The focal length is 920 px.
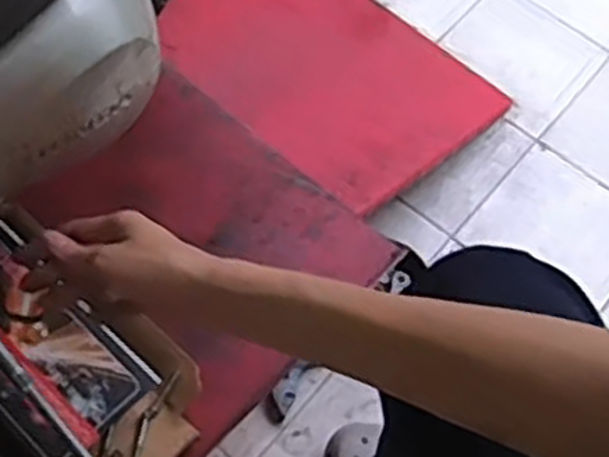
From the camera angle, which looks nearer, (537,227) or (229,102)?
(229,102)

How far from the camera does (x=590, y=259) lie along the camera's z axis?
4.015ft

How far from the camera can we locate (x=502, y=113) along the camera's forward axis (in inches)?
51.76

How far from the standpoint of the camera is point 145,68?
0.58 m

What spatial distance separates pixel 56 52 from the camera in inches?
21.03

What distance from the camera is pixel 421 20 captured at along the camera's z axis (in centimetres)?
138.8

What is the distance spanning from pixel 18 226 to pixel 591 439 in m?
0.53

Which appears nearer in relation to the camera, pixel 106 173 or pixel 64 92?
pixel 64 92

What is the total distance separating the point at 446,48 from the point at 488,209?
270 mm

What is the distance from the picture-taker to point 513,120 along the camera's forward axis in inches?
51.72

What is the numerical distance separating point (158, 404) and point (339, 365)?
0.30m

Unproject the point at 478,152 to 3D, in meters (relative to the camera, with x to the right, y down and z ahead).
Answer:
(0.237, -0.103, 1.278)

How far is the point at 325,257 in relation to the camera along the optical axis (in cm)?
83.7

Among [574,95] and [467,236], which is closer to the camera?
[467,236]

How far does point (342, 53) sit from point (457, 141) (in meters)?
0.20

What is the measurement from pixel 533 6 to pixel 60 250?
1.04 metres

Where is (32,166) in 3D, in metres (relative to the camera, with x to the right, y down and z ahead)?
(-0.167, -0.038, 0.559)

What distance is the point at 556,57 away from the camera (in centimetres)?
137.5

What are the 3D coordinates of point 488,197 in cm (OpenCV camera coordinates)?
(24.5, -4.1, 124.9)

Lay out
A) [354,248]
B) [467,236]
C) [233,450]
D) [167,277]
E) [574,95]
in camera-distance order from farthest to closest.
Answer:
[574,95], [467,236], [233,450], [354,248], [167,277]

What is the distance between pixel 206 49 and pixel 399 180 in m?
0.28

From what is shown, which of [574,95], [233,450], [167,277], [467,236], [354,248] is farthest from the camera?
[574,95]

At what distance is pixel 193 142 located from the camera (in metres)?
0.90
